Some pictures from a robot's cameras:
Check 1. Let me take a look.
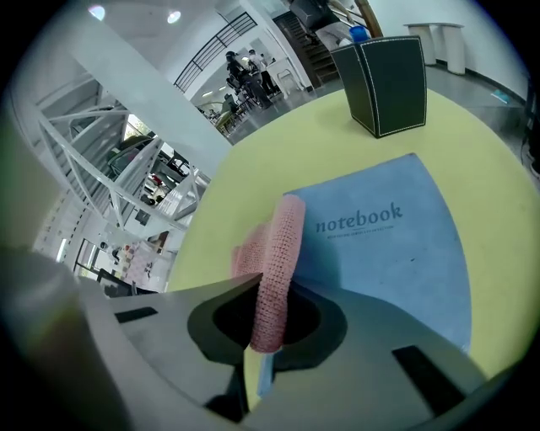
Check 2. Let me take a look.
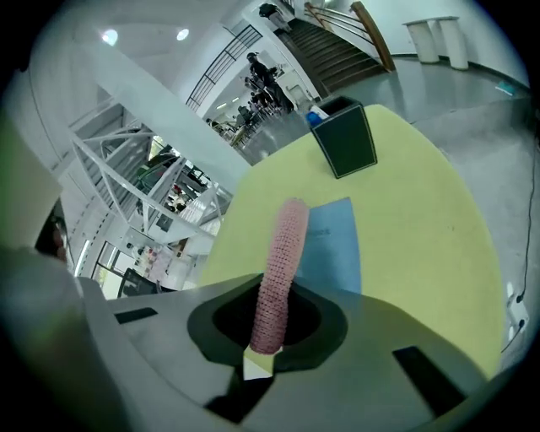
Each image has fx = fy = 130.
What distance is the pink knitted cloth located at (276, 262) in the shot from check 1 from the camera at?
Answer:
8.7 centimetres
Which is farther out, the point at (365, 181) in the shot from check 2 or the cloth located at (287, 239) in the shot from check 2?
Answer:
the point at (365, 181) in the shot from check 2
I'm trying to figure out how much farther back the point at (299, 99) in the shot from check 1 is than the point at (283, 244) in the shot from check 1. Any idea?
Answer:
148.1 centimetres
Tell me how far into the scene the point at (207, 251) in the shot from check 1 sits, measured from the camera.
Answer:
19.9 centimetres
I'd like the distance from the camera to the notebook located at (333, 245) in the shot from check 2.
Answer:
16.1 centimetres
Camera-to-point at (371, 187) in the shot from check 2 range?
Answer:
17.3 centimetres
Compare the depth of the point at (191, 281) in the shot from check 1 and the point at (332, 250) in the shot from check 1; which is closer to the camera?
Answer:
the point at (332, 250) in the shot from check 1
